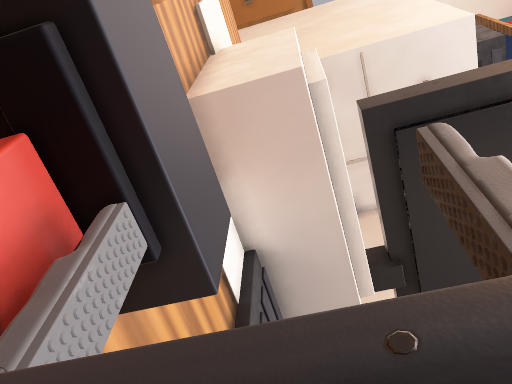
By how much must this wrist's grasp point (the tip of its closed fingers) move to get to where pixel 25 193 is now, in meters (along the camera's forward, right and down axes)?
(-0.009, -0.080, 0.001)

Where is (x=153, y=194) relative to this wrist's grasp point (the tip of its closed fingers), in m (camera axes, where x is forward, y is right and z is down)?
(0.032, -0.047, 0.001)

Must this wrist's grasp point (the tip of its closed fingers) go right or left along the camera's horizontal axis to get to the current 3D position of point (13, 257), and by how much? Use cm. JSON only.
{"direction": "left", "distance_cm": 7.7}

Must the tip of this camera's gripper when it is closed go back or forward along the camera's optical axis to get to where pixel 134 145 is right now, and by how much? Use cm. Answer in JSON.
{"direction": "forward", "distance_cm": 2.2}

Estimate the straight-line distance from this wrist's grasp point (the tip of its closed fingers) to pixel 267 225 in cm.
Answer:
60.3

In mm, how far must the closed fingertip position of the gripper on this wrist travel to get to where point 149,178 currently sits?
56

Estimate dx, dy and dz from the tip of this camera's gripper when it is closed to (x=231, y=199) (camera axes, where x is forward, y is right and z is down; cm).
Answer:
(57.9, -4.5, 1.2)

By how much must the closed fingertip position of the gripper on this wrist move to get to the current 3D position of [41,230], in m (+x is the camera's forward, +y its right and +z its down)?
(-0.006, -0.076, 0.013)

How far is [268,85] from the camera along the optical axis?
2.112ft

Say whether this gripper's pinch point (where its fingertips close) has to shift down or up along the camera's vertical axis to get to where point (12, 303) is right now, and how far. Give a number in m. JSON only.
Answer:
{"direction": "down", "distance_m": 0.032}

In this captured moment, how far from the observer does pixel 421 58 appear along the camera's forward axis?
1634 mm

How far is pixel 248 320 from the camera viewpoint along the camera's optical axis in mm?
632

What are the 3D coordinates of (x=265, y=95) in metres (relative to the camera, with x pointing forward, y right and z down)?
(0.651, 0.014, -0.138)

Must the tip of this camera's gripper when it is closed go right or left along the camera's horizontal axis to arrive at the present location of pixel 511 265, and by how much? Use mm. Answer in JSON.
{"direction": "right", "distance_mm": 42}

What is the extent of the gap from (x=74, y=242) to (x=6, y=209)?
3.4 centimetres

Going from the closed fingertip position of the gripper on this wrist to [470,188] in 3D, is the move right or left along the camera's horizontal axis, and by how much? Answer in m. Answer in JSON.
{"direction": "right", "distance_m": 0.045}

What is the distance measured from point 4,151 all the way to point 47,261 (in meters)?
0.038

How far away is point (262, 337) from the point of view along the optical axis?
2.61 inches

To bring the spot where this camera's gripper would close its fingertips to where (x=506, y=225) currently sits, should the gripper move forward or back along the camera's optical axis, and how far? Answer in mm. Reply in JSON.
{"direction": "back", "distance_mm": 64}

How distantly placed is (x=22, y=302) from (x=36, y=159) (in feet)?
0.163
